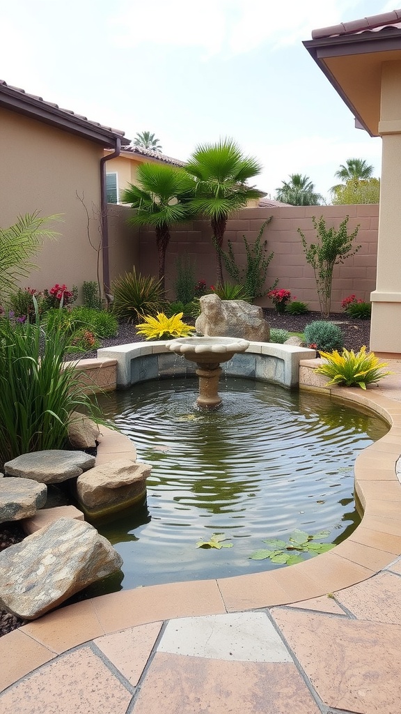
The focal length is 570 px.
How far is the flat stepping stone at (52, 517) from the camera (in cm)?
297.5
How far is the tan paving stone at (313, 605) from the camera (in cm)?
219.1
